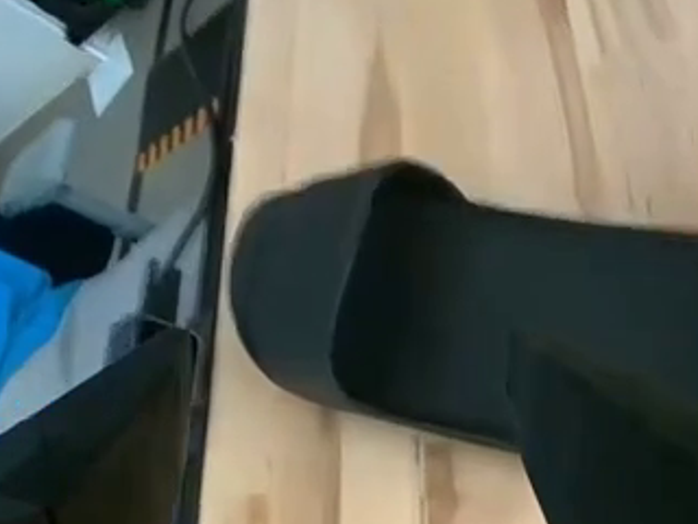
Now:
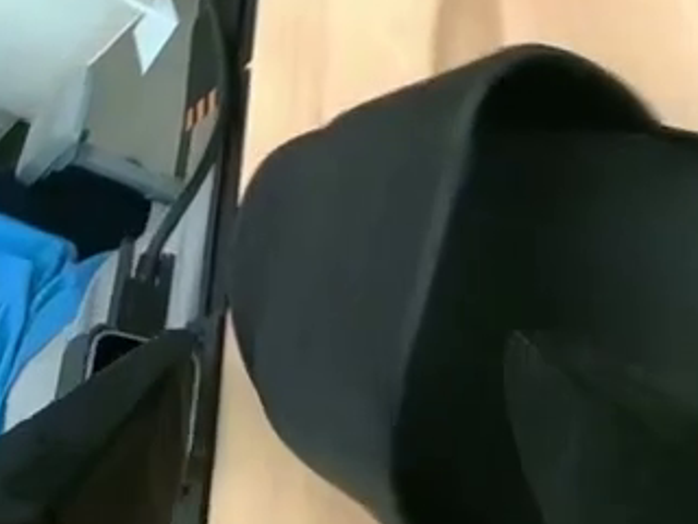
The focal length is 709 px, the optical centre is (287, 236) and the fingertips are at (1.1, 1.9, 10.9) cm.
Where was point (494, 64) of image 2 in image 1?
[381, 171]
